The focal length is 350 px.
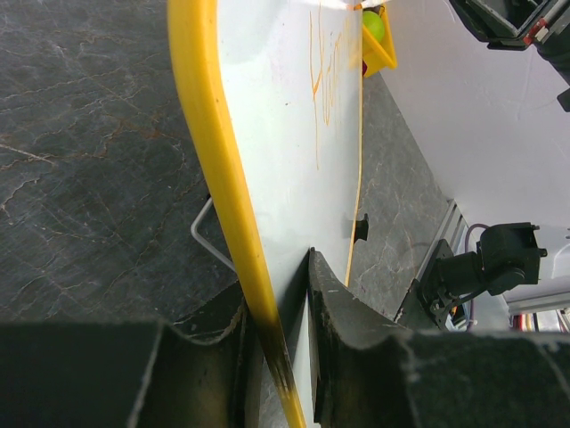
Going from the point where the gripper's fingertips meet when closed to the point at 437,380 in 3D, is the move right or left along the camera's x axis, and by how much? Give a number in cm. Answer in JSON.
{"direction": "right", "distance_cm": 1.7}

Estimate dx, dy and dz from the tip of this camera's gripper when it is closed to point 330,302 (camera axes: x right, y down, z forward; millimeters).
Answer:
(14, 5, -51)

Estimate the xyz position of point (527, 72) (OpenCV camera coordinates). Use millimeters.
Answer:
(443, -266, 646)

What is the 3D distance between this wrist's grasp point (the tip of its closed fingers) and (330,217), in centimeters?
6.2

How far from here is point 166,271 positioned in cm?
23.8

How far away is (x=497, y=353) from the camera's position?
0.109 feet

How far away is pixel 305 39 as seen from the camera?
122 mm

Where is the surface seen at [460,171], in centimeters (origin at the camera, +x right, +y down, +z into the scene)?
(37.6, -9.5, 76.6)

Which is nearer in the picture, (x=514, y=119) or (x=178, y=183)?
(x=178, y=183)

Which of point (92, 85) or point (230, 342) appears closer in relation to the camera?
point (230, 342)

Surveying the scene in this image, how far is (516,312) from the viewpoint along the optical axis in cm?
82.5

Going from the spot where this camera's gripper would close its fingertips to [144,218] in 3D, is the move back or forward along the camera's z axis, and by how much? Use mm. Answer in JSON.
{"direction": "forward", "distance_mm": 92}

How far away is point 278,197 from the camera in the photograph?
9.8cm

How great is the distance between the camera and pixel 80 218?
0.210 metres

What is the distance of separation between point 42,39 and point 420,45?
2.278 feet

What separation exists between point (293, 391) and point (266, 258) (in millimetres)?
64

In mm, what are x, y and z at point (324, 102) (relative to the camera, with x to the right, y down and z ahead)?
(16, -53, 164)

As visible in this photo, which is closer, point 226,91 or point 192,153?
point 226,91

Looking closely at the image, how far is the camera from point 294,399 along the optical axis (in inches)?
5.01

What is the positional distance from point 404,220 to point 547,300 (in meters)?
0.522

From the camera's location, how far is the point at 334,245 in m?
0.222

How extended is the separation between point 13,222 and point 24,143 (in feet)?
0.163

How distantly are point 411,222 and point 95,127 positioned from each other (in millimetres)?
493

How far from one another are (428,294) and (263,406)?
0.346 m

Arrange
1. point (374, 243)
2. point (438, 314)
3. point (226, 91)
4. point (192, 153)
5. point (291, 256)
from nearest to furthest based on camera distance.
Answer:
point (226, 91) → point (291, 256) → point (192, 153) → point (374, 243) → point (438, 314)

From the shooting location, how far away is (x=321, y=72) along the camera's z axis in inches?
6.08

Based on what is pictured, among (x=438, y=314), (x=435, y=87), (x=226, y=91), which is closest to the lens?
(x=226, y=91)
